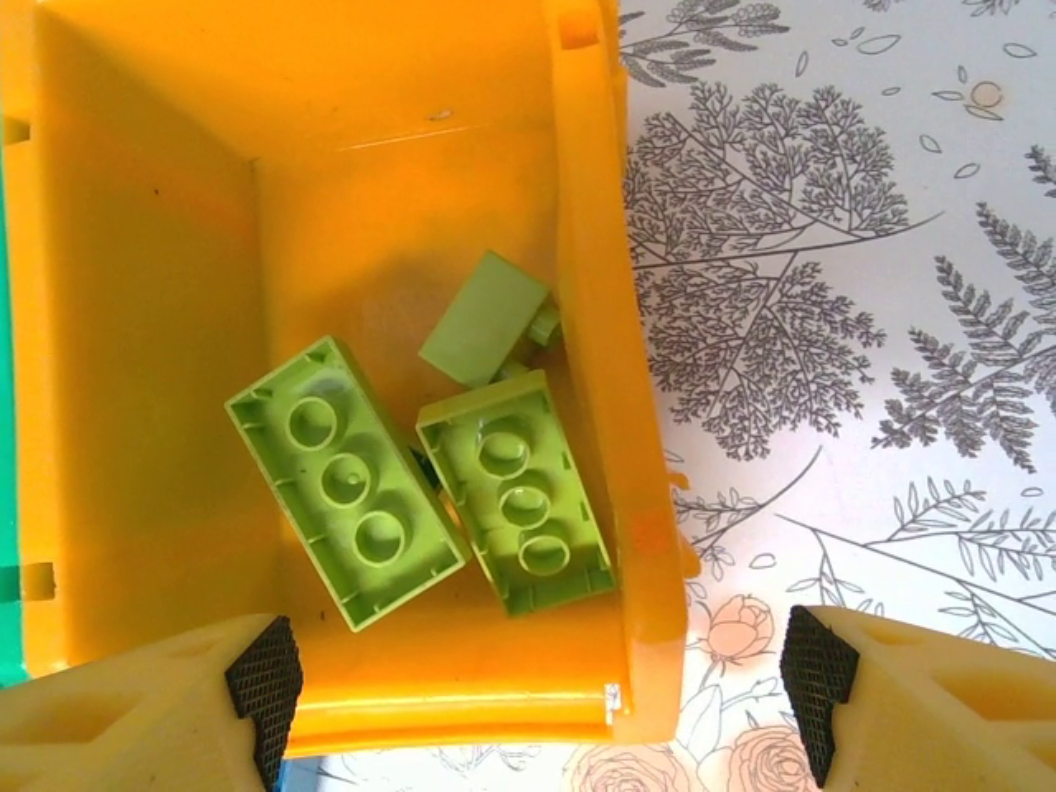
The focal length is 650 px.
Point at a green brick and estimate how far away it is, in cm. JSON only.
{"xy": [500, 314], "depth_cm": 15.7}
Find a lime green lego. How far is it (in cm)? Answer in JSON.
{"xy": [375, 532], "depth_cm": 15.3}
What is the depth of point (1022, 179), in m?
0.173
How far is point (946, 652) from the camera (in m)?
0.073
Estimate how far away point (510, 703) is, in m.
0.144
